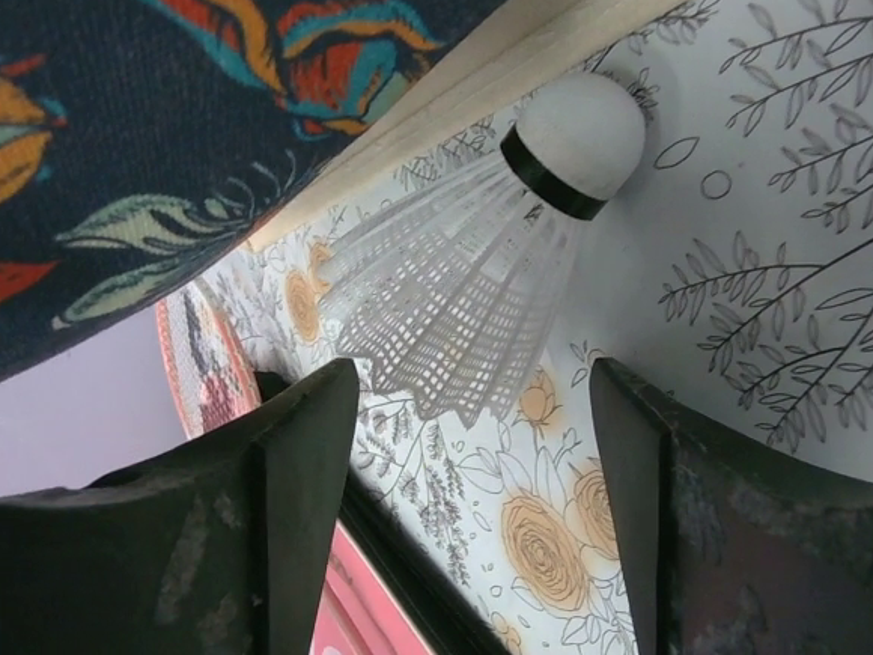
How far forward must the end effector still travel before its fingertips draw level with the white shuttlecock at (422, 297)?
0.8 cm
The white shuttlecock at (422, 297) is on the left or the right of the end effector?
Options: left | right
left
